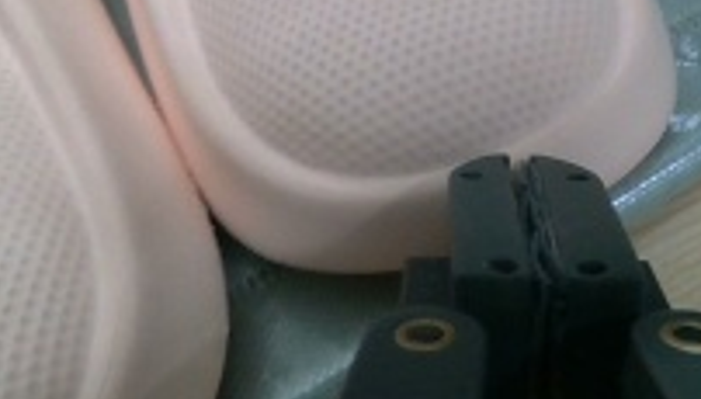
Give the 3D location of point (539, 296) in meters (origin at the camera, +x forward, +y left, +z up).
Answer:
(0.076, -0.020, -0.010)

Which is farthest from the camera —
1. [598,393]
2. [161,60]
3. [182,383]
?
[161,60]

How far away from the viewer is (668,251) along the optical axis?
0.126 metres

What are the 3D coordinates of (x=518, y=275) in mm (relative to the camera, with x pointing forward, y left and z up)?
(74, -17, -8)

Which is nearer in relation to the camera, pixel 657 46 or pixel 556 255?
pixel 556 255

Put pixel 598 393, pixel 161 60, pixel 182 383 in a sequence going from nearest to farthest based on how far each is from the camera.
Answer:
pixel 598 393, pixel 182 383, pixel 161 60

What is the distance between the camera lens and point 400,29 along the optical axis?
4.72 inches

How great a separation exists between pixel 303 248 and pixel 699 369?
66 mm

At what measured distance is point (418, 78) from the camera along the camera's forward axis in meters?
0.115

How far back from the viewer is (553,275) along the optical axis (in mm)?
75

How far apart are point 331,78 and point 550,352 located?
59mm

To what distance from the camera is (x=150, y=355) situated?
107mm

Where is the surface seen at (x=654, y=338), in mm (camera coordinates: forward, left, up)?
(67, -28, -13)

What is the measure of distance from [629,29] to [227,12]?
6.5 cm

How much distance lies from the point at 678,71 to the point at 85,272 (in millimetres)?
110

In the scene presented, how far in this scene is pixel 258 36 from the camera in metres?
0.124

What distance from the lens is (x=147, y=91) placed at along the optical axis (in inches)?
5.24

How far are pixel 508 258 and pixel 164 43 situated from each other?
0.077m

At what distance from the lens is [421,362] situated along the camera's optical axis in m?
0.066

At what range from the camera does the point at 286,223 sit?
0.378ft

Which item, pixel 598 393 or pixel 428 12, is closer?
pixel 598 393
